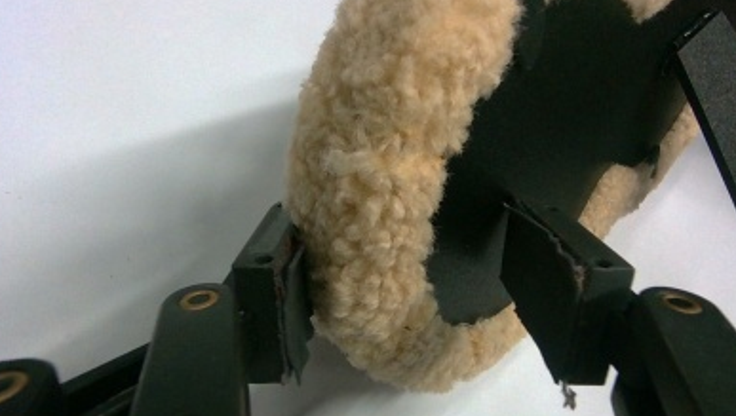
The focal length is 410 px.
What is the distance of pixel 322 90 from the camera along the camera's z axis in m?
0.08

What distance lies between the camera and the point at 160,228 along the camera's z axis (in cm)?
12.6

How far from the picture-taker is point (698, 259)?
23.2cm

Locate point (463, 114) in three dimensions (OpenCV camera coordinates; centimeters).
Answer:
(1.8, -1.8, 7.9)

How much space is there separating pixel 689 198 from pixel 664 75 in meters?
0.17

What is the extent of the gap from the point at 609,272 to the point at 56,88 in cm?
16.8

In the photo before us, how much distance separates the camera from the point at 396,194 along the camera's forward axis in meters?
0.08

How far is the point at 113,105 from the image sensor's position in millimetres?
143

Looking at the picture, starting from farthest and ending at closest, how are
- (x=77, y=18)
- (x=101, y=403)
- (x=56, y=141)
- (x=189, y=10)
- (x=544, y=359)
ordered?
1. (x=189, y=10)
2. (x=77, y=18)
3. (x=56, y=141)
4. (x=544, y=359)
5. (x=101, y=403)

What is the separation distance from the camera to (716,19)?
0.439 feet

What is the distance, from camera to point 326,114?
7.8 cm

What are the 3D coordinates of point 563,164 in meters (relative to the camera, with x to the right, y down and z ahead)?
(0.059, -0.013, 0.122)

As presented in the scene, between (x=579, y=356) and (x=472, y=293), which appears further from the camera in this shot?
(x=472, y=293)

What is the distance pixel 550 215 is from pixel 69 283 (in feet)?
0.40

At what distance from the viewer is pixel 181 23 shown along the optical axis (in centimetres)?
17.7

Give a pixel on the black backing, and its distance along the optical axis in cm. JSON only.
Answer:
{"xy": [560, 101], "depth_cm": 9.9}

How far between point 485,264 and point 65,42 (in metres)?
0.16

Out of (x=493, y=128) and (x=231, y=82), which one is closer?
(x=493, y=128)

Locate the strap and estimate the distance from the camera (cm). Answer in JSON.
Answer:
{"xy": [731, 130], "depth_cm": 13.6}
